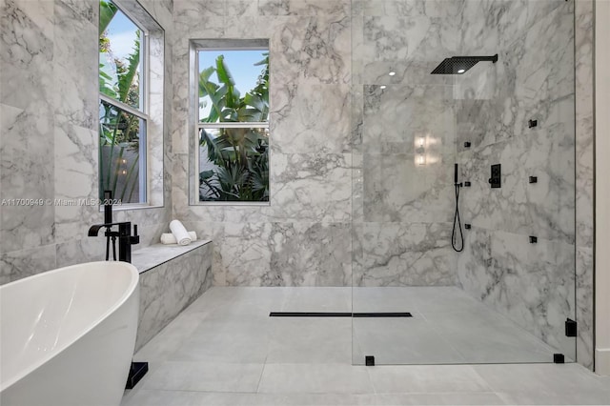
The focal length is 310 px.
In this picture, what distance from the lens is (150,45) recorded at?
3.12 m

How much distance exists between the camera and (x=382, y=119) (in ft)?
6.61

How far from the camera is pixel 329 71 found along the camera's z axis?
325 cm

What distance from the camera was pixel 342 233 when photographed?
3246 millimetres

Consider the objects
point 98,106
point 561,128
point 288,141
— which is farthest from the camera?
point 288,141

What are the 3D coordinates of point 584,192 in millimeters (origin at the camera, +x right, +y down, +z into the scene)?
(1532, -55, 1687)

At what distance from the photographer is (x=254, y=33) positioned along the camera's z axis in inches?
129

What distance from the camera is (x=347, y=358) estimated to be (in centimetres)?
183

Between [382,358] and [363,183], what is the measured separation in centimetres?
107

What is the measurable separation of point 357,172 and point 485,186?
34.9 inches

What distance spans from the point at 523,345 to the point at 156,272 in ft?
7.94

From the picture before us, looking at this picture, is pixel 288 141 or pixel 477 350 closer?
pixel 477 350

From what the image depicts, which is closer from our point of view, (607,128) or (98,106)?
(607,128)

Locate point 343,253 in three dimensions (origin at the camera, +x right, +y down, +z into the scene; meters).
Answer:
(0.40, 0.53, 3.23)

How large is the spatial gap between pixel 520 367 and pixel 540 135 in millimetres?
1386

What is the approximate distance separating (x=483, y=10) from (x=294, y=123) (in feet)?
5.98

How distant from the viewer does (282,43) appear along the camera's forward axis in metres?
3.27

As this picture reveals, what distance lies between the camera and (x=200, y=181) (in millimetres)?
3512

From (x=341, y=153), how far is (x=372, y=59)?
1306mm

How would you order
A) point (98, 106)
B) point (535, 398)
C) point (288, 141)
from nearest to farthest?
point (535, 398)
point (98, 106)
point (288, 141)

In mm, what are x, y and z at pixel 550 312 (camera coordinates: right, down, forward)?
(1490, 662, 1869)

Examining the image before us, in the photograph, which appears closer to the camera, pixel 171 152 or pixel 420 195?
pixel 420 195

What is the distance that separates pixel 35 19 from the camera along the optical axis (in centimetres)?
169
